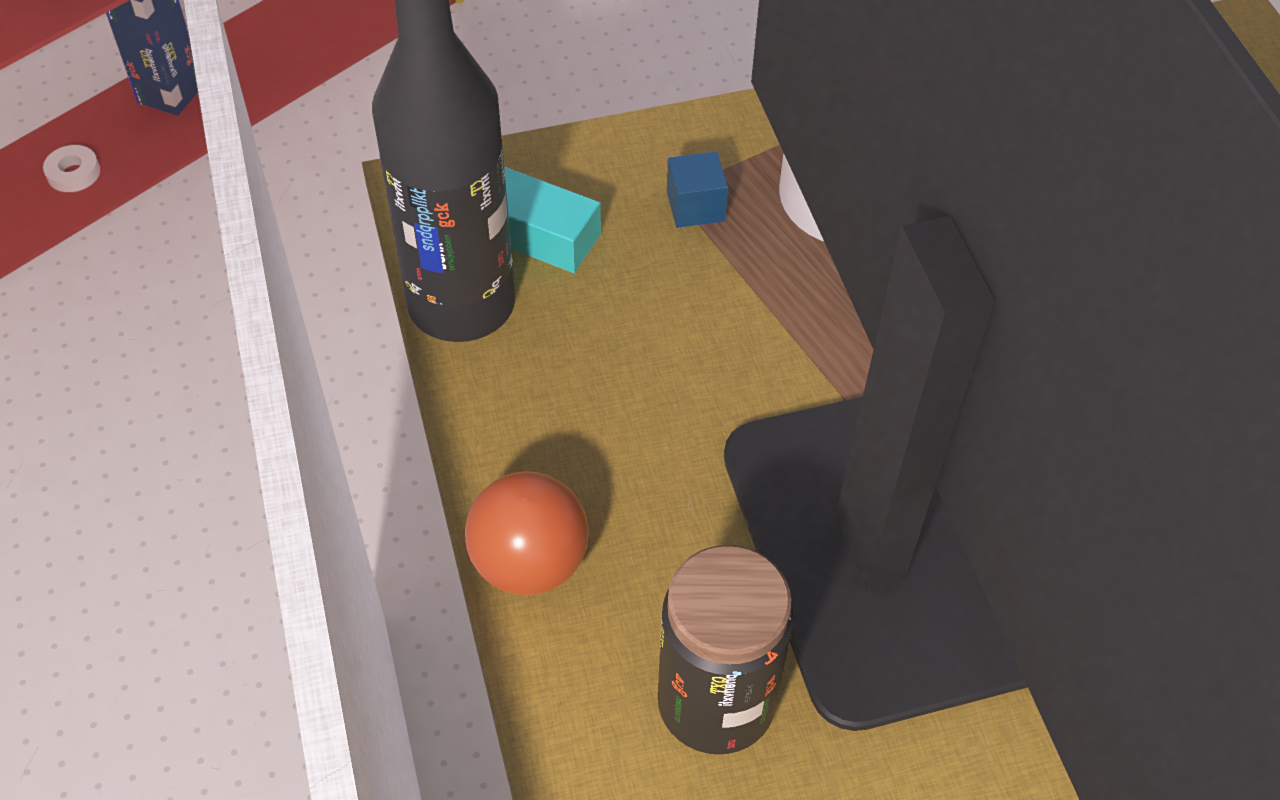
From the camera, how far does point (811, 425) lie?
992 millimetres

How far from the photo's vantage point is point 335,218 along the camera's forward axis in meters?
2.080

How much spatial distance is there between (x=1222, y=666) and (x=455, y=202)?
1.753 feet

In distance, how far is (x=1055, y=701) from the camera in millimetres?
741

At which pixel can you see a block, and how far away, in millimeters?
(550, 221), 1058 millimeters

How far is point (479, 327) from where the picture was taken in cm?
103.3

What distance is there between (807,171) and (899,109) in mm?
174

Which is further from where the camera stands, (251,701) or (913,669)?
(251,701)

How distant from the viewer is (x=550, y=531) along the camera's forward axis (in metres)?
0.879

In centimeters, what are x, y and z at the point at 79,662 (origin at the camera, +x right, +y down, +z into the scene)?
(-62.6, 29.3, 169.3)

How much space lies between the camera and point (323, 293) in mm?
2003

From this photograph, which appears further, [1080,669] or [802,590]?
[802,590]

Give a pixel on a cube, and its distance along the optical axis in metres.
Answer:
(696,189), 1.075 metres

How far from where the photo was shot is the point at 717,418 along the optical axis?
3.304ft

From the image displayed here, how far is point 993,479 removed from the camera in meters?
0.758

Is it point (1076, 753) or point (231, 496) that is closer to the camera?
point (1076, 753)

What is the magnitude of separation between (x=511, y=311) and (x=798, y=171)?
0.226m

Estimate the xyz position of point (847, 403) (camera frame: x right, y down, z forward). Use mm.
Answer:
(137, 2, 1002)

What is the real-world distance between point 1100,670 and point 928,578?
0.246m
